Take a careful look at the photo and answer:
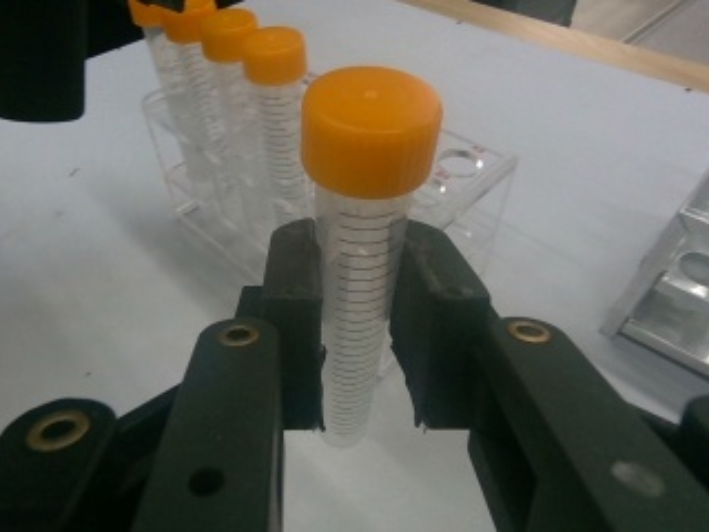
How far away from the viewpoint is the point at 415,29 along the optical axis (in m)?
0.449

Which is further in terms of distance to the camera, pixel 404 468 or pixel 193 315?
pixel 193 315

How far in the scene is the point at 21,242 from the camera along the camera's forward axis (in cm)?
25.8

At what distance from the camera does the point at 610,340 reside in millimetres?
224

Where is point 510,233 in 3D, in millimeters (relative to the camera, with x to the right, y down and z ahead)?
(85, -18, 270)

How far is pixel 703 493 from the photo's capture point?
4.8 centimetres

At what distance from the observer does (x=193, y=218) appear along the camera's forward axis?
0.273m

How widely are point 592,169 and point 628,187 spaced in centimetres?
2.3

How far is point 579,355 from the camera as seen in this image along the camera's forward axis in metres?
0.069

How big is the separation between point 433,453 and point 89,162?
0.279 meters

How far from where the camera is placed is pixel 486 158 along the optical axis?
0.641 feet

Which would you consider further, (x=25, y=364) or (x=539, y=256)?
(x=539, y=256)

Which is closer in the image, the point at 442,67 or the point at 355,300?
the point at 355,300

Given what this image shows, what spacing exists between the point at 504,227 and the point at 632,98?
7.21 inches

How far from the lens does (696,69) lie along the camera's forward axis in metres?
0.441

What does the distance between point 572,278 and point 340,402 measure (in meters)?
0.177

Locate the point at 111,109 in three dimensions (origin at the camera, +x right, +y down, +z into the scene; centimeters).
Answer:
(-18.6, -12.0, 35.5)

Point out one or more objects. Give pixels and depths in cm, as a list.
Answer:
- orange-capped tube [362, 233]: 7.4 cm
